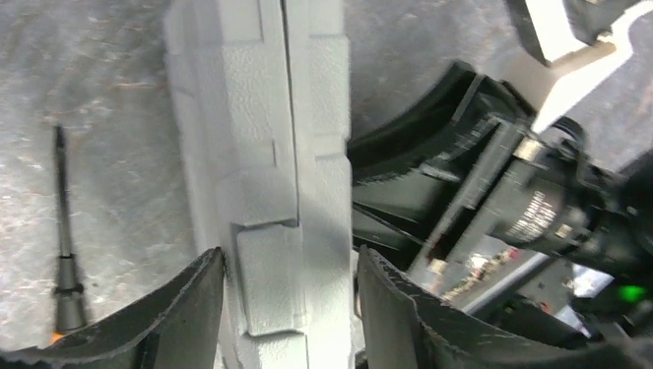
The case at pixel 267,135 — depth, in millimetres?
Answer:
132
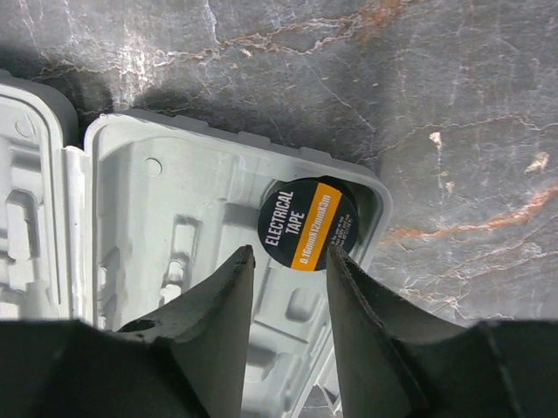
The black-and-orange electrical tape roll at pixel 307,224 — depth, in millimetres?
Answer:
156
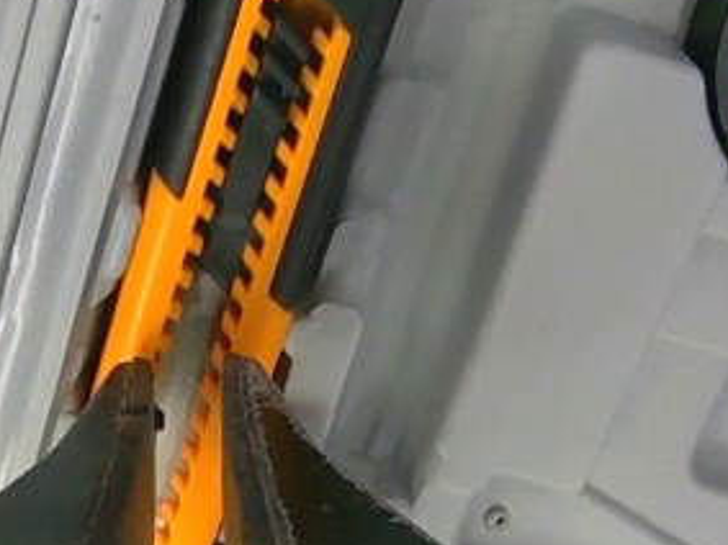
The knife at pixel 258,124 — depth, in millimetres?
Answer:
144
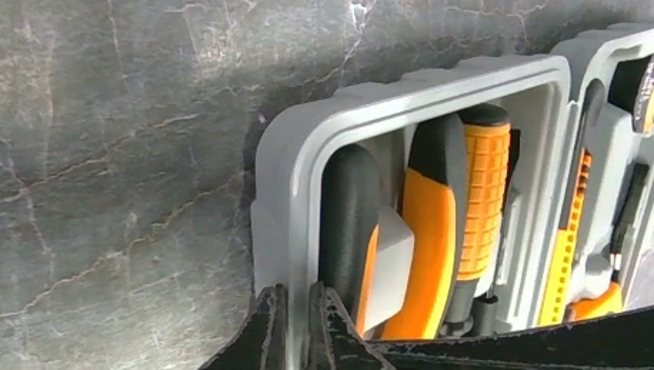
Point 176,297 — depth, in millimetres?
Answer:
149
